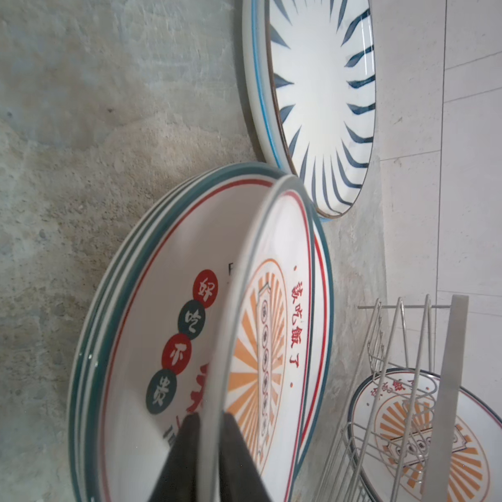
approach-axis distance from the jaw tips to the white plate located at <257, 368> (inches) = 2.1
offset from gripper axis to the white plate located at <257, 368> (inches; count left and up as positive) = (-1.1, -1.1)
